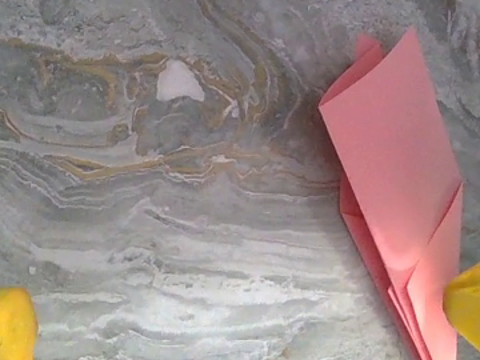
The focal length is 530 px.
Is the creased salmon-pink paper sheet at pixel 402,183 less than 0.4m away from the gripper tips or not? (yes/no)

Yes.

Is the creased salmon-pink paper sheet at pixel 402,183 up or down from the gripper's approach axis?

Down.

